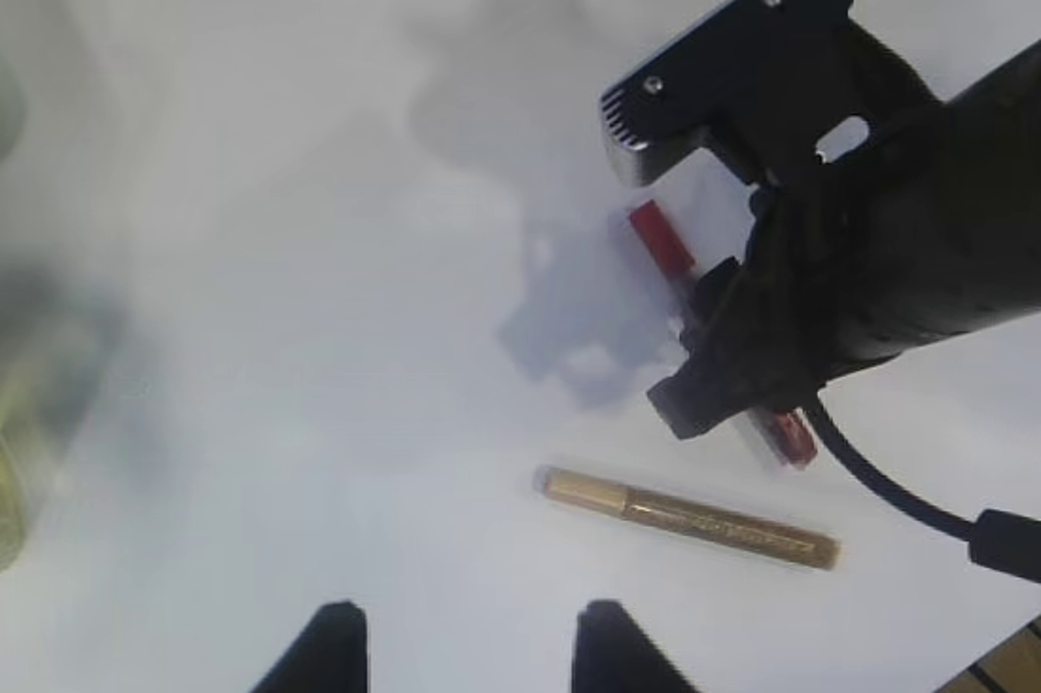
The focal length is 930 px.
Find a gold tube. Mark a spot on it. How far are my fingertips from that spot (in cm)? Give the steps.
Where the fingertips would meet: pixel (473, 666), depth ~ 12.0 cm
Gold tube: pixel (733, 529), depth ~ 38.8 cm
Forward = object depth - fingertip depth = 38.8 - 12.0 = 26.8 cm
Right of the fingertips ~ 11.3 cm
Down from the fingertips ~ 1.3 cm
Straight-line distance = sqrt(forward**2 + right**2 + down**2) = sqrt(26.8**2 + 11.3**2 + 1.3**2) = 29.1 cm
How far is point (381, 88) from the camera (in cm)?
38.2
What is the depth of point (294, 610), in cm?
37.3
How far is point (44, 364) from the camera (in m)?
0.361
